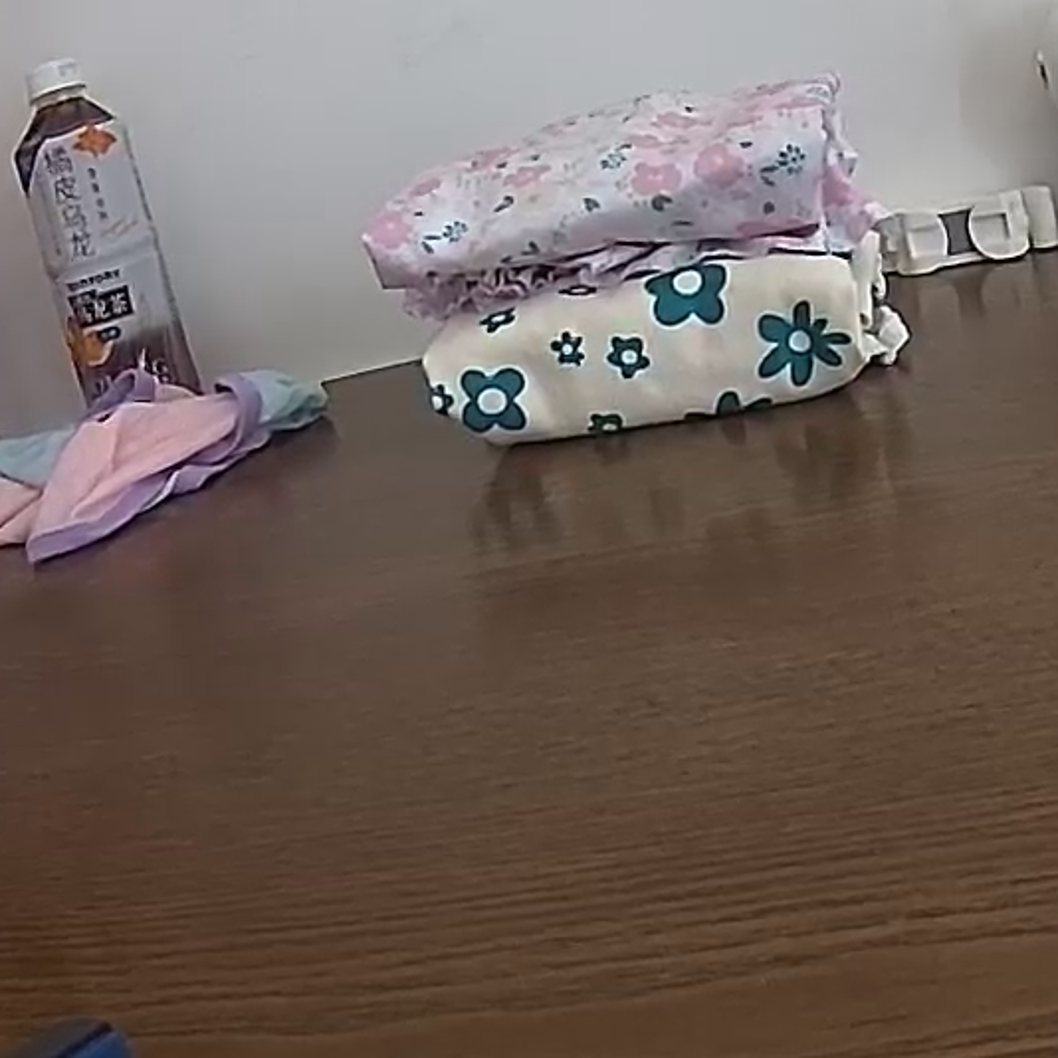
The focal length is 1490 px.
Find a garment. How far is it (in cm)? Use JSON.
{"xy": [736, 331], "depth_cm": 50.9}
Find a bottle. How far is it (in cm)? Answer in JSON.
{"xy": [119, 321], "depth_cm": 73.7}
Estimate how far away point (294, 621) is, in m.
0.438
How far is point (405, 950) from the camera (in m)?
0.261
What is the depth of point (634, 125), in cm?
53.0
